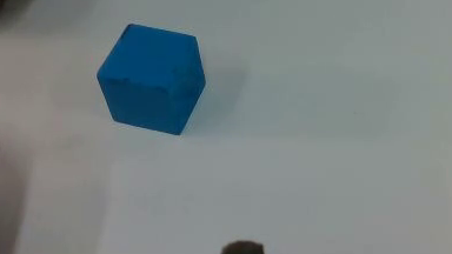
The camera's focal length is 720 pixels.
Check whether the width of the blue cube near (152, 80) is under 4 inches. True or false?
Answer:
True.
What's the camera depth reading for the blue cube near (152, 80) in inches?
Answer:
17.7 inches.
